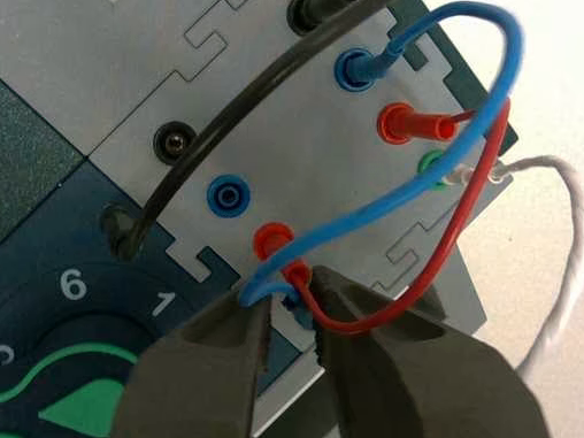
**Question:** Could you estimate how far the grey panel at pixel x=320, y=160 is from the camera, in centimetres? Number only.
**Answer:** 16

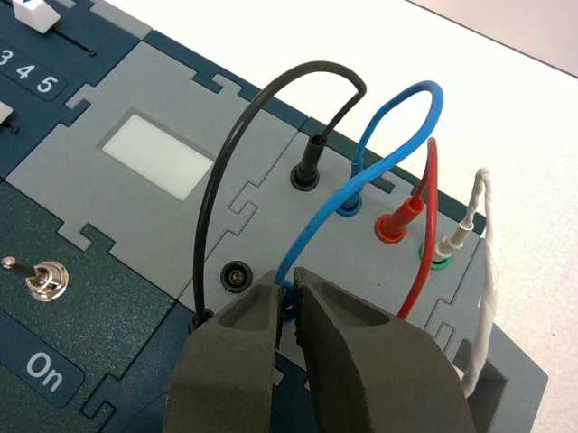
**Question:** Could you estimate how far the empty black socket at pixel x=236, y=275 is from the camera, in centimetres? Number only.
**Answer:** 16

